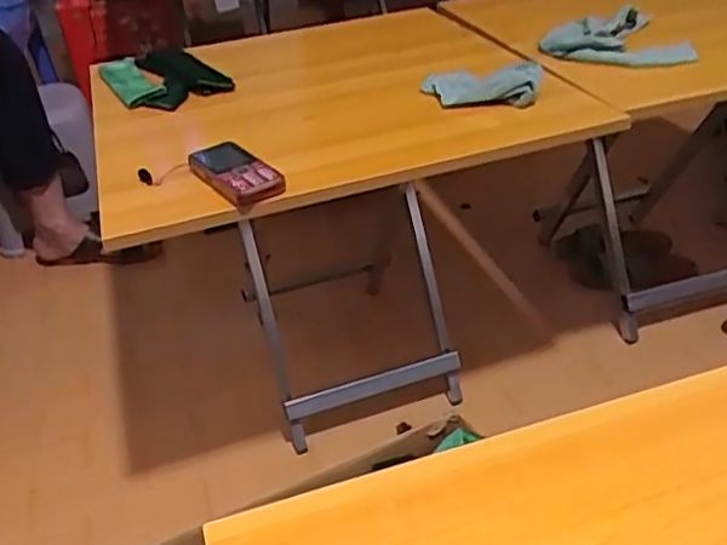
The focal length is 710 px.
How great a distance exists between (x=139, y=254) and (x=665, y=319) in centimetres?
113.6

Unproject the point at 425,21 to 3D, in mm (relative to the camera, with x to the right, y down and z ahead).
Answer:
(100, -405, 1139)

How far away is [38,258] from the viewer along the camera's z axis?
1.70 metres

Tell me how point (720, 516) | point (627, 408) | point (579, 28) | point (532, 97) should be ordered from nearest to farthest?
point (720, 516) → point (627, 408) → point (532, 97) → point (579, 28)

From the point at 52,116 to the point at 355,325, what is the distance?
0.81 meters

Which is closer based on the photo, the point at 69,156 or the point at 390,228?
the point at 390,228

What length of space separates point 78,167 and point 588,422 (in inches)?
64.55

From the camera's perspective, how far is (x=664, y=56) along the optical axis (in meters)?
0.97

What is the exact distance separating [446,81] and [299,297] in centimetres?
63.3

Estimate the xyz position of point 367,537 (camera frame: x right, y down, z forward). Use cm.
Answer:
(0.2, 14.2, 37.9)

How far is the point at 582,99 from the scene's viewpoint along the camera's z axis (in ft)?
2.90

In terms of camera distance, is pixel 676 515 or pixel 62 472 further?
pixel 62 472

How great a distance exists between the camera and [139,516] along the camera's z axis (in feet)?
3.71

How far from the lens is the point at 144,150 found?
93.8cm

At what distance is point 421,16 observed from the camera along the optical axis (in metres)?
1.17

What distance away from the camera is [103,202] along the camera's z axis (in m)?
0.77

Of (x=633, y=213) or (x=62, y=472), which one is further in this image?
(x=633, y=213)

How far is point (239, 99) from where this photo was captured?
1.00m

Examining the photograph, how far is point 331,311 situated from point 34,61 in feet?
4.31

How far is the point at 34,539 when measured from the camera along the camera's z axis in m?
1.10

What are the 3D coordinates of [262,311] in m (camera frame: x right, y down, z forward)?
(-0.199, 0.078, 1.394)

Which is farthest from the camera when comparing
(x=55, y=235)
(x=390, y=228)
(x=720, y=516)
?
(x=55, y=235)

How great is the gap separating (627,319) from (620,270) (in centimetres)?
8.9
